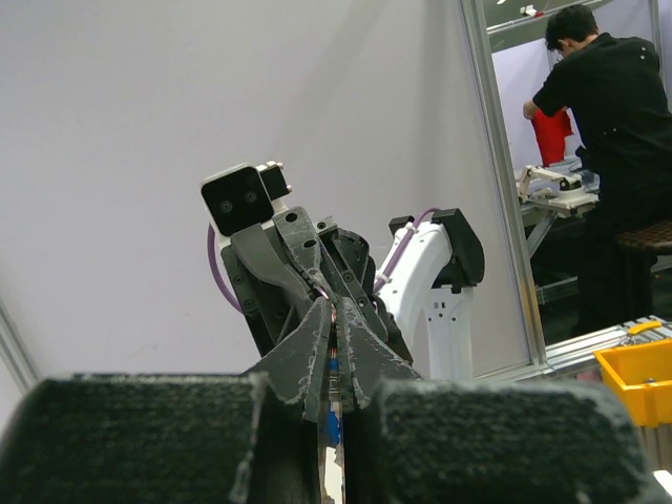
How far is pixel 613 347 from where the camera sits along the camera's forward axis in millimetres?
848

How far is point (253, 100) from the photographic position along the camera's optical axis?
72.8 centimetres

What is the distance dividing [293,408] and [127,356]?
2.976 feet

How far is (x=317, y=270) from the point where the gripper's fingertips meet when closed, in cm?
6.2

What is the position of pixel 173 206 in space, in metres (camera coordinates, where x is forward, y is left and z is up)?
(0.761, 0.302, 0.093)

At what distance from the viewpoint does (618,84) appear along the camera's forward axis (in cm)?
152.2

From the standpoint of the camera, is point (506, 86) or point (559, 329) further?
point (506, 86)

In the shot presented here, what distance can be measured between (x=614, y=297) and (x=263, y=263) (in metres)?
2.057

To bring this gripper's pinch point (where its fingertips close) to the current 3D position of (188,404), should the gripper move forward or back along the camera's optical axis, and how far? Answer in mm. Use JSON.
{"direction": "back", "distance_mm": 117}

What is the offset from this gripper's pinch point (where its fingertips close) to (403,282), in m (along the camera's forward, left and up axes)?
(0.281, -0.070, -0.010)

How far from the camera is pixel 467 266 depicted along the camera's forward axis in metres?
0.525

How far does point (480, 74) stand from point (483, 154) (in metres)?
0.143

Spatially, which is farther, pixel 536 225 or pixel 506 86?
pixel 506 86

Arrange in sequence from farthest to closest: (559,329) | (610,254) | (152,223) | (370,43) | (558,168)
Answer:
(559,329) > (558,168) > (610,254) > (152,223) > (370,43)

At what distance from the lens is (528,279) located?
2.717 ft

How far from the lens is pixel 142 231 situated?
76.9 centimetres

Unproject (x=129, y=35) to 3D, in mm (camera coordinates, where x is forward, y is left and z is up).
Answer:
(695, 353, 378)

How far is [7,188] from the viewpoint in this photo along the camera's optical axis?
0.746 meters

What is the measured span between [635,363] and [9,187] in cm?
116.2

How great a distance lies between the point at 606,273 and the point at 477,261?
1.628 meters

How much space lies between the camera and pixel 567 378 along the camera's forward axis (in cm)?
81.0

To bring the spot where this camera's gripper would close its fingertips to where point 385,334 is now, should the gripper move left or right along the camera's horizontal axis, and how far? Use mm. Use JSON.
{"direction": "right", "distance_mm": 29}

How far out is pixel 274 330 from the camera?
234 millimetres

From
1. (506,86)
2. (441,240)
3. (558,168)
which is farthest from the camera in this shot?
(506,86)

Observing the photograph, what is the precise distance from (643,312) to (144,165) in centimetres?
204.9

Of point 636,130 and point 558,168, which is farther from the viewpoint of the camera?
point 558,168

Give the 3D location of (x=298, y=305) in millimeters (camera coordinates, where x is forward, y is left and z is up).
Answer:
(197, 18, -23)
